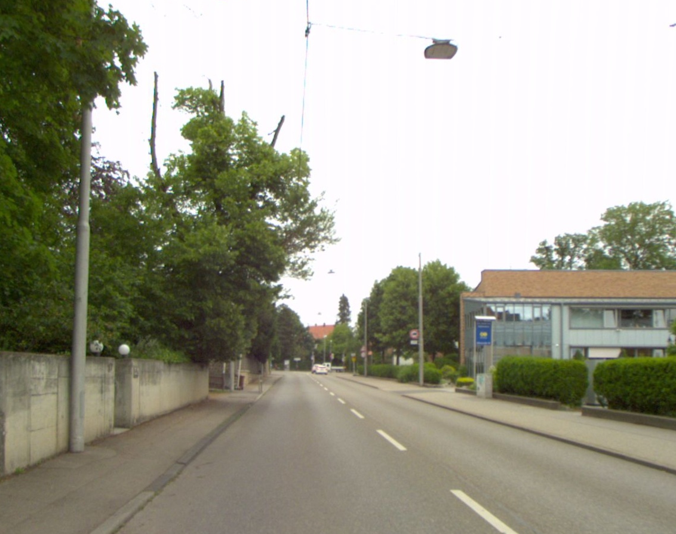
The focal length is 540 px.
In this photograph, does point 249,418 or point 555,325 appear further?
point 555,325

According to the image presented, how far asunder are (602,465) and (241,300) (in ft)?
41.8

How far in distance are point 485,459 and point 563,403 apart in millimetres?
10844

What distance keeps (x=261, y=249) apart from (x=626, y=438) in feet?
39.2

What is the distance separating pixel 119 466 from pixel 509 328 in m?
37.7

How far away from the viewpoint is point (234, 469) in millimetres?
8439

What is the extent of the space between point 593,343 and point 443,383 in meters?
13.7

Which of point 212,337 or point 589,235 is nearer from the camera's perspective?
point 212,337

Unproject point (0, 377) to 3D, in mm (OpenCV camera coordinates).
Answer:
(-4286, 1380, 6451)

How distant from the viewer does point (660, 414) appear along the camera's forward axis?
45.6 feet

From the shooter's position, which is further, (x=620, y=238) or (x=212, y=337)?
(x=620, y=238)

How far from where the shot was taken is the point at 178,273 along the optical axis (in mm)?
17698

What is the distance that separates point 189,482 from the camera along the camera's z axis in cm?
758

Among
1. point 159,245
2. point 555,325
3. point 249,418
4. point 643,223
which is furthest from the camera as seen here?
point 643,223

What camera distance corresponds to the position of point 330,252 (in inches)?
831

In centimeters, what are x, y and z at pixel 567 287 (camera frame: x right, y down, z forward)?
(1912, 203, 4812)

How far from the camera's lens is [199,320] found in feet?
61.1

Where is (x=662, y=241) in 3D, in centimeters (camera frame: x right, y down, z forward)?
(3591, -231, 6542)

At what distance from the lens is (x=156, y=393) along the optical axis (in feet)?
45.6

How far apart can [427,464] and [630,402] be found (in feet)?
28.5

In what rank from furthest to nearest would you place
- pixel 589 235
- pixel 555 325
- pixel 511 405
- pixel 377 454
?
pixel 589 235
pixel 555 325
pixel 511 405
pixel 377 454

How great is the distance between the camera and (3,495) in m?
6.04

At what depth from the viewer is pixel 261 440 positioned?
1174 centimetres
